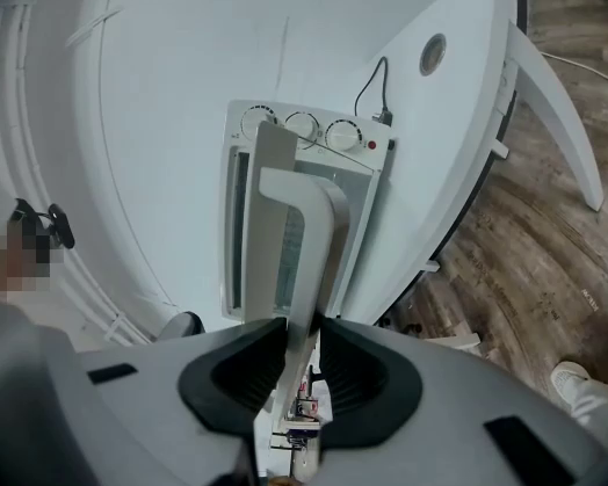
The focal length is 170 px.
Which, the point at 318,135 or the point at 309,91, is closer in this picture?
the point at 318,135

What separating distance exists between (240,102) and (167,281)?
5.767ft

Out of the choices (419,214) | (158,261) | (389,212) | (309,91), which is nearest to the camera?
(419,214)

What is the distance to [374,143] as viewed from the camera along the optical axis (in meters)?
0.22

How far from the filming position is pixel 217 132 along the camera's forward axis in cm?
62.4

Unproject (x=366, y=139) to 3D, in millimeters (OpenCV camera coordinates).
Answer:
(87, -145, 215)

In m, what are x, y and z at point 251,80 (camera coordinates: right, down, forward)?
(-0.200, -0.608, 0.493)

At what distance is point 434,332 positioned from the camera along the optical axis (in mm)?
819

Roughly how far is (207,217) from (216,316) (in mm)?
1260

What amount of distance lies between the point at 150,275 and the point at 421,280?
230.3 centimetres

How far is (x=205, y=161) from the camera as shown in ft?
2.31

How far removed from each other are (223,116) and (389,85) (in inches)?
24.89

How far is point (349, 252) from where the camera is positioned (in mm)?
310

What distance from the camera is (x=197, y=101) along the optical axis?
0.54 meters

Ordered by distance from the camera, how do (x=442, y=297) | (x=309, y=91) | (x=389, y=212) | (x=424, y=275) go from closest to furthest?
1. (x=389, y=212)
2. (x=309, y=91)
3. (x=442, y=297)
4. (x=424, y=275)

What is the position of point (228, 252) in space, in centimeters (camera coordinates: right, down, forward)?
(-13.6, 1.7, 29.9)

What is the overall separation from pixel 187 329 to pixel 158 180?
40.70 inches

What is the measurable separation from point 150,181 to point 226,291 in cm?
95.4

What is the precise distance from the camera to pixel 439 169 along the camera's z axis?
5.83 inches

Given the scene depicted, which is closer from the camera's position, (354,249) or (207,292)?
(354,249)

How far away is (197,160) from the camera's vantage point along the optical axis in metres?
0.70

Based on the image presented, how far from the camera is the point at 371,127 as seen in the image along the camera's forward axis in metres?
0.21

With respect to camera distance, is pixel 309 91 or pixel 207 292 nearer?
pixel 309 91
